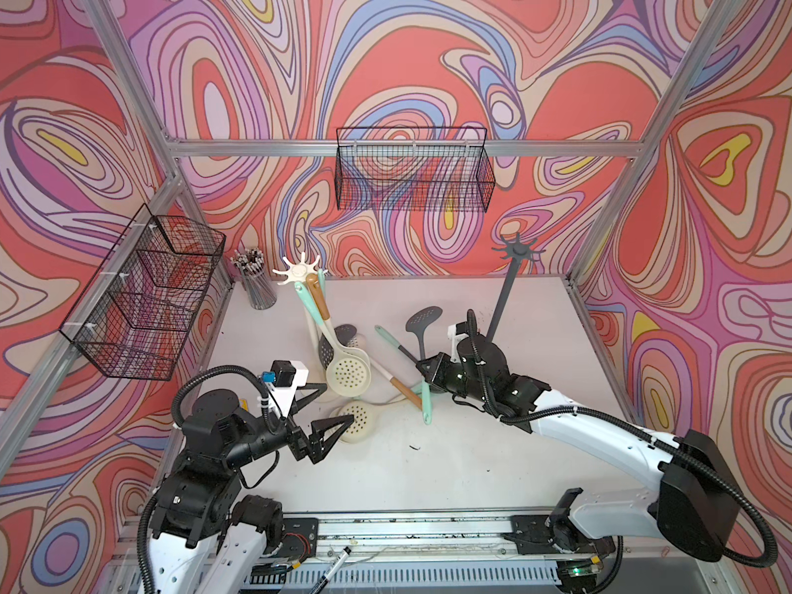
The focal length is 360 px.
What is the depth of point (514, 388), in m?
0.614
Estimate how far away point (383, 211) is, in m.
1.084
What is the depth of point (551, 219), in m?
1.103
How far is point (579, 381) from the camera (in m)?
0.979
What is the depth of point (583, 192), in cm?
103.2
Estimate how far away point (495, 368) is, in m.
0.607
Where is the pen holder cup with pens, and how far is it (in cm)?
(248, 263), 101.2 cm
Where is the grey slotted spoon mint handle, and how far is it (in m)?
(385, 334), 1.075 m
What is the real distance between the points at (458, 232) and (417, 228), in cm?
12.9
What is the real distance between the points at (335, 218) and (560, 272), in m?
0.796
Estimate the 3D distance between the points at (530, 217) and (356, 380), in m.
0.726
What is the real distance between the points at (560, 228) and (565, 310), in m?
0.262
